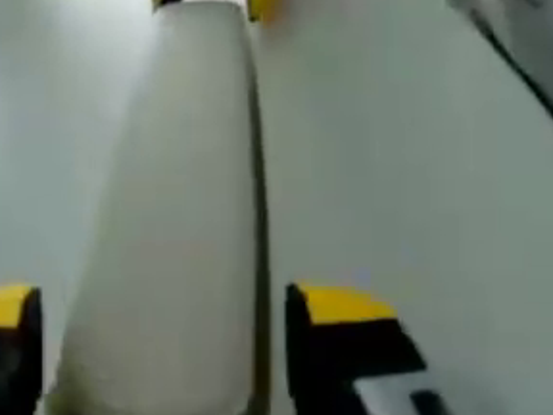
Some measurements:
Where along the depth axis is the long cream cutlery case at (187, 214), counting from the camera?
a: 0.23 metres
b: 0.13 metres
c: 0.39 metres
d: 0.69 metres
b
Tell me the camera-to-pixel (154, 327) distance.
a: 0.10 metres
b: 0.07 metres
a
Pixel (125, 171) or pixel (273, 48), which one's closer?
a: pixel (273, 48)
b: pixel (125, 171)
b
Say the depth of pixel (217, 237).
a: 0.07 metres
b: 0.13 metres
b
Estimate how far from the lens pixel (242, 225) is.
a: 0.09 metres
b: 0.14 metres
b
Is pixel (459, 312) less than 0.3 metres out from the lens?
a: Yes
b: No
a
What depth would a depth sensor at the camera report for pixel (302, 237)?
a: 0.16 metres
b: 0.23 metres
a
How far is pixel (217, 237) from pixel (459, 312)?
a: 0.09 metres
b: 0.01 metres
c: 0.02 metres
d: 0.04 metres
a
